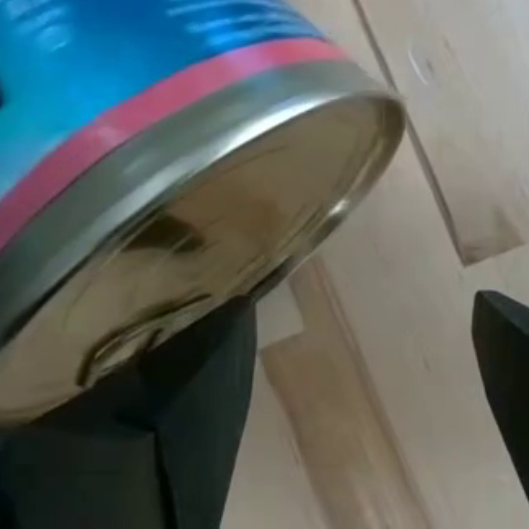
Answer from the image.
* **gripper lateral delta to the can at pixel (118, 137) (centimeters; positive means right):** -3
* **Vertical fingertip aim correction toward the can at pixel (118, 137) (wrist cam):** up
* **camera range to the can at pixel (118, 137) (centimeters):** 6
